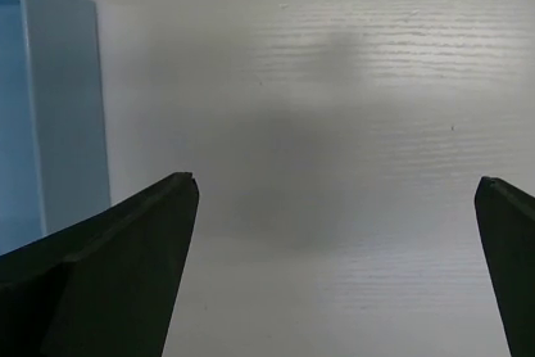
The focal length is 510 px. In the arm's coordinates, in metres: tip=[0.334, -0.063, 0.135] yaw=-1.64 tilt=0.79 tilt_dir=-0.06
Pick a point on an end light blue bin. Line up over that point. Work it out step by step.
End light blue bin: pixel (14, 152)
Spot straight below the gripper: (337, 133)
Offset right in the image ~ -0.190 m
Offset up in the image ~ -0.008 m
Image right, in the arm's axes = (cos(yaw), sin(yaw)) = (cos(-1.64), sin(-1.64)) = (-0.069, -0.998)
Image up, in the arm's axes = (-sin(yaw), cos(yaw)) = (0.998, -0.069)
Move = offset right * image right + offset up * image up = -0.190 * (-0.069, -0.998) + (-0.008) * (0.998, -0.069) = (0.005, 0.190) m
New position = tip + move = (0.334, -0.063) + (0.005, 0.190) = (0.339, 0.127) m
Distance to move = sqrt(0.005**2 + 0.190**2) = 0.190 m
Lined up before the move (within 0.02 m)? 0.190 >= 0.02, so no
